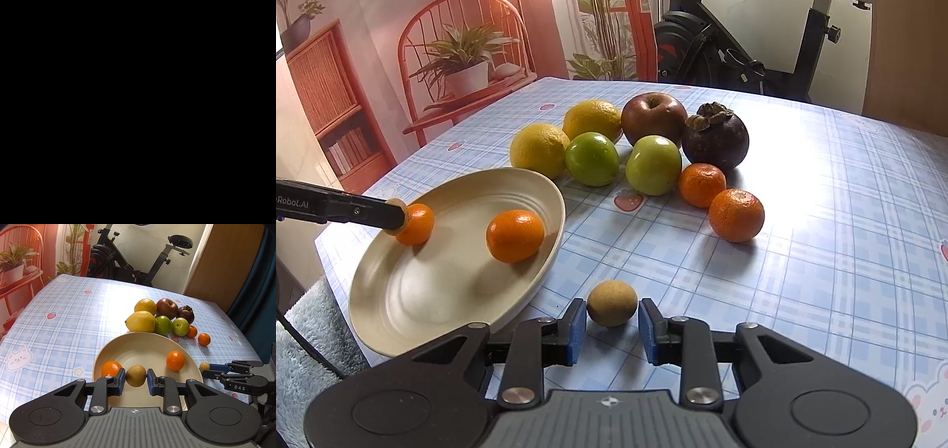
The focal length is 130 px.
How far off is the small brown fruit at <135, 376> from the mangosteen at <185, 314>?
27.0cm
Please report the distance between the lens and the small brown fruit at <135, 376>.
13.5cm
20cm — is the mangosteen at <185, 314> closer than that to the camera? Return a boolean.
False
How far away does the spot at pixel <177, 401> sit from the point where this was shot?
6.6cm
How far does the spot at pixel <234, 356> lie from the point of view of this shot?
33.7cm
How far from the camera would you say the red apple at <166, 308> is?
32.6cm
